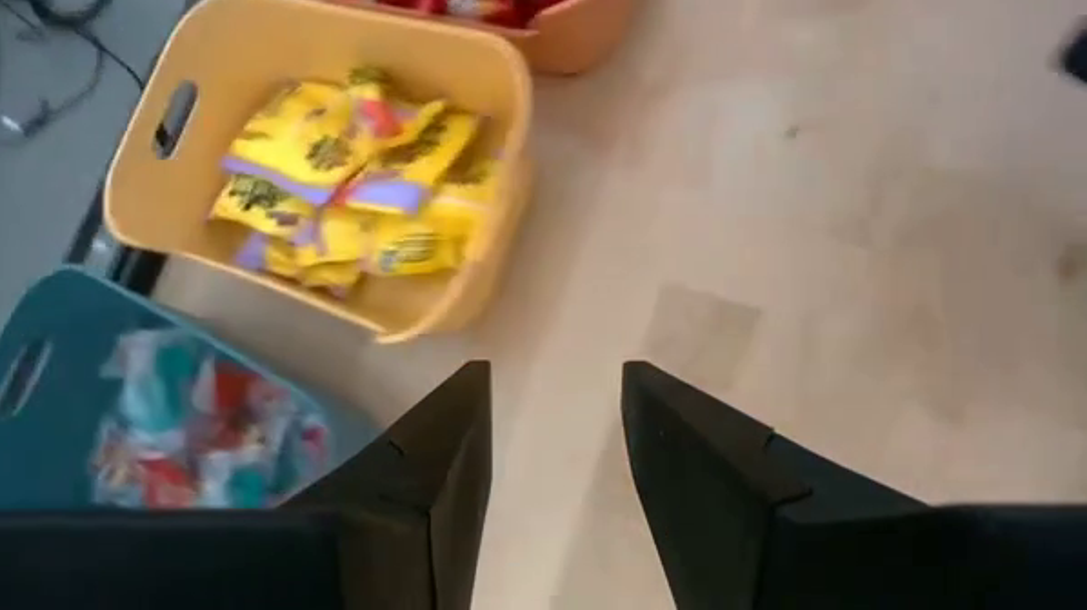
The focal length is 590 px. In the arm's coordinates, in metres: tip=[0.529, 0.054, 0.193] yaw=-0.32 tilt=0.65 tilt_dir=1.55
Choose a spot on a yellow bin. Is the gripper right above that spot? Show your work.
Yellow bin: pixel (257, 39)
Spot straight below the gripper: (618, 426)
Gap right in the image ~ -0.181 m
Gap up in the image ~ 0.208 m
Image right, in the arm's axes = (cos(yaw), sin(yaw)) = (cos(-0.32), sin(-0.32)) = (0.949, -0.315)
Image up, in the arm's axes = (-sin(yaw), cos(yaw)) = (0.315, 0.949)
Move = gap right * image right + gap up * image up = -0.181 * (0.949, -0.315) + 0.208 * (0.315, 0.949) = (-0.106, 0.254) m
Goal = tip + move = (0.529, 0.054) + (-0.106, 0.254) = (0.423, 0.308) m
Distance to move = sqrt((-0.106)**2 + 0.254**2) = 0.275 m
Lined up (within 0.02 m)? 0.275 >= 0.02, so no
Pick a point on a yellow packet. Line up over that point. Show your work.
Yellow packet: pixel (253, 202)
Spot straight below the gripper: (618, 426)
Gap right in the image ~ -0.193 m
Gap up in the image ~ 0.125 m
Image right, in the arm's axes = (cos(yaw), sin(yaw)) = (cos(-0.32), sin(-0.32)) = (0.949, -0.315)
Image up, in the arm's axes = (-sin(yaw), cos(yaw)) = (0.315, 0.949)
Move = gap right * image right + gap up * image up = -0.193 * (0.949, -0.315) + 0.125 * (0.315, 0.949) = (-0.144, 0.179) m
Goal = tip + move = (0.529, 0.054) + (-0.144, 0.179) = (0.385, 0.233) m
Distance to move = sqrt((-0.144)**2 + 0.179**2) = 0.230 m
Lined up before the move (within 0.02 m)? 0.230 >= 0.02, so no
